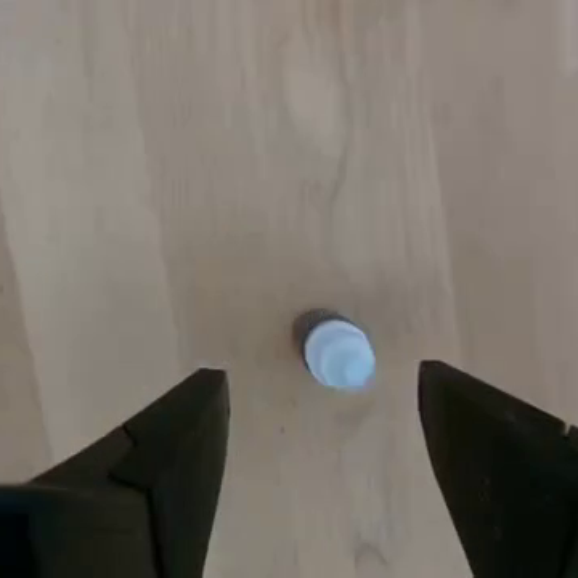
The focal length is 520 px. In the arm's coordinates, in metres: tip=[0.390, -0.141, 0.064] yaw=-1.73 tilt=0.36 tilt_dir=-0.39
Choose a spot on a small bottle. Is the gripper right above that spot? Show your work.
Small bottle: at (331, 339)
Spot straight below the gripper: (310, 363)
Gap right in the image ≈ 0.005 m
Gap up in the image ≈ 0.007 m
Image right, in the arm's axes = (cos(yaw), sin(yaw)) = (cos(-1.73), sin(-1.73)) = (-0.159, -0.987)
Image up, in the arm's axes = (-sin(yaw), cos(yaw)) = (0.987, -0.159)
Move = gap right × image right + gap up × image up = 0.005 × (-0.159, -0.987) + 0.007 × (0.987, -0.159) = (0.006, -0.006) m
Goal = tip + move = (0.390, -0.141) + (0.006, -0.006) = (0.396, -0.147) m
Length of the move = √(0.006² + (-0.006)²) = 0.008 m
Lined up (within 0.02 m)? 0.008 < 0.02, so yes
